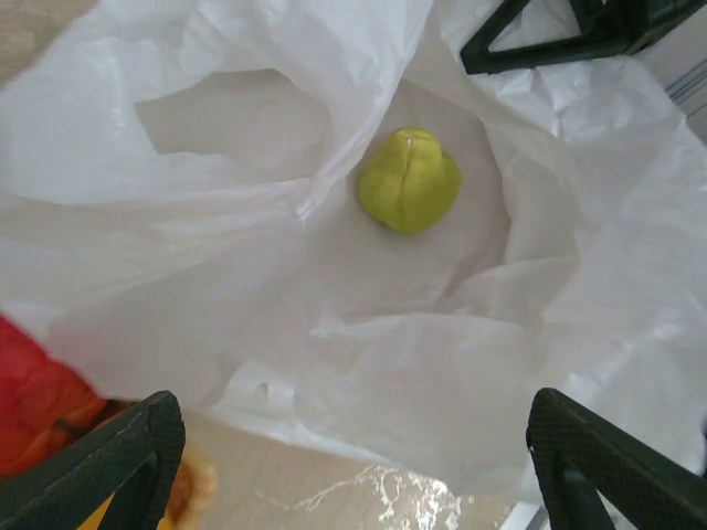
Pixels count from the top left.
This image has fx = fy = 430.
### What's the distance to the red fruit near x=33, y=403 from the camera position?
Approx. 15.6 cm

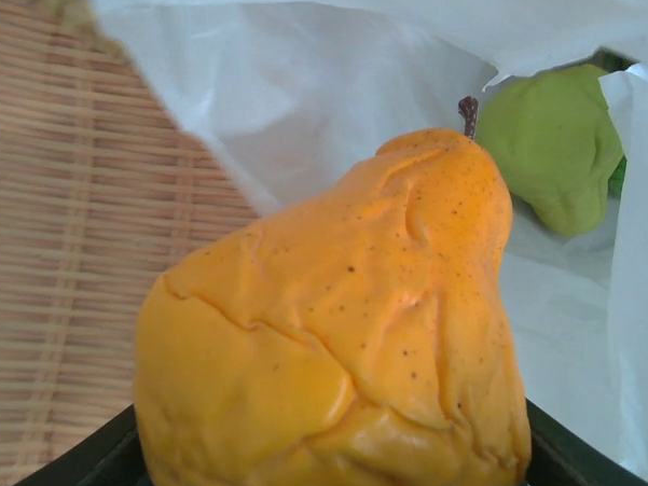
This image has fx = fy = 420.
### What's the distance to the green fruit near x=555, y=146 from the camera position?
Approx. 18.4 cm

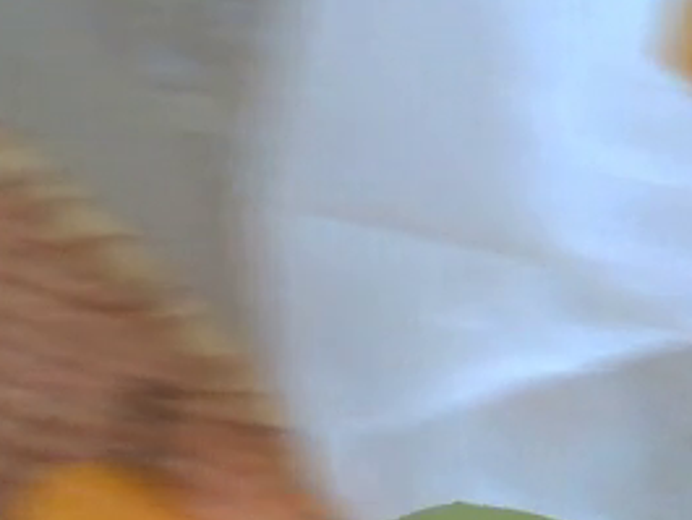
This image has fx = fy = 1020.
### What's the distance to the surface at x=573, y=322 from the camera position?
Approx. 24.0 cm

